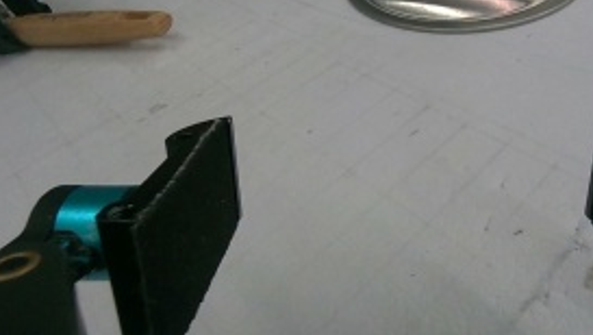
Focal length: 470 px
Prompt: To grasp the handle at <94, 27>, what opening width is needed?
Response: 2.0 cm.

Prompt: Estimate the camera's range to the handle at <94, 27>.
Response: 27.4 cm.

